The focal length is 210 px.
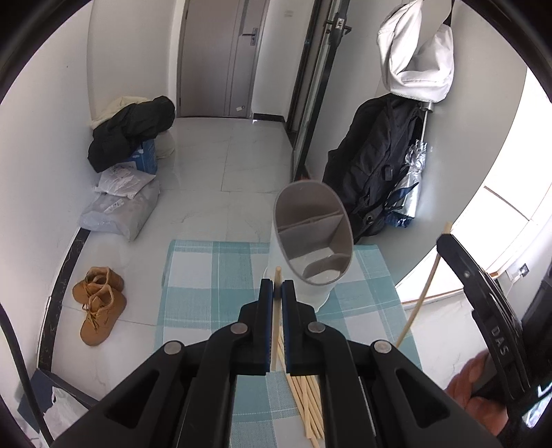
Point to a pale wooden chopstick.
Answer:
[275, 321]

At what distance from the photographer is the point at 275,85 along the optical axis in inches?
73.52

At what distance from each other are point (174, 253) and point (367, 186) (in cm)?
45.8

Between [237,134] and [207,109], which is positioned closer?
[237,134]

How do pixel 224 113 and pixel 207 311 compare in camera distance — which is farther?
pixel 224 113

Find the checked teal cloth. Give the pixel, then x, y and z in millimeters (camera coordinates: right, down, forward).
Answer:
[207,276], at (-116, 70, 345)

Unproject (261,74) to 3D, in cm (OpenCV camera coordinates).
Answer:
(-14.9, -168.7, 176.3)

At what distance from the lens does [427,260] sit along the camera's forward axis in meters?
0.44

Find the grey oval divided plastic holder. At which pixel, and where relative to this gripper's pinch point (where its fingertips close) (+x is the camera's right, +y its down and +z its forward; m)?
(312, 234), offset (0.050, -0.035, 0.153)

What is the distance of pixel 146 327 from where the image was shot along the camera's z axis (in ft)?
1.98

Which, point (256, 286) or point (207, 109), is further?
point (207, 109)

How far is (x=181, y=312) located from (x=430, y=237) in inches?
21.50

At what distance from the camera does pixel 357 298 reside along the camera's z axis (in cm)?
36.1

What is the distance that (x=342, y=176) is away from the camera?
0.52m

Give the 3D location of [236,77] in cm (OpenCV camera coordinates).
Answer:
(-41.4, -166.1, 175.6)

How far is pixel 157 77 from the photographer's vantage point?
1.31 m

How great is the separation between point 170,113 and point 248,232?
32.82 inches

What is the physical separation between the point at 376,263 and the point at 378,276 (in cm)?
3.6

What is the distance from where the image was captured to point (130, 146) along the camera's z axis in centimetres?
77.0

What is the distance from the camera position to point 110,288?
57.0cm
